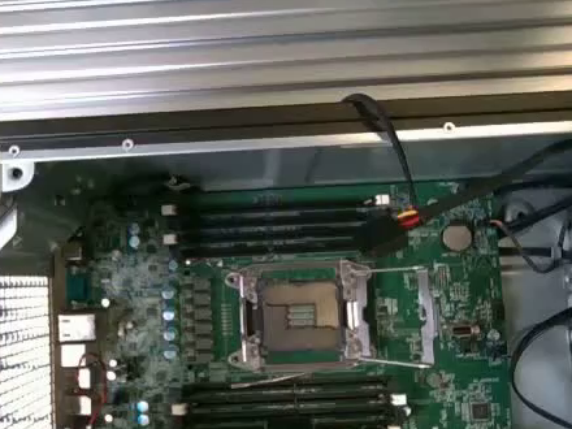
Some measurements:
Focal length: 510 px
Q1. width of the CPU socket less than 20 centimeters? Answer in JSON.
A1. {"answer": true}

Q2. Using the wrist camera's axes, express the position of the CPU socket @ (302, 324) relative to the motherboard @ (239, 304) as left/right, up/down and forward/back distances. Give it in centimetres. Count right and up and forward as positive. Answer in JSON.
A2. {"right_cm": 4.4, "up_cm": -1.3, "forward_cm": -0.3}

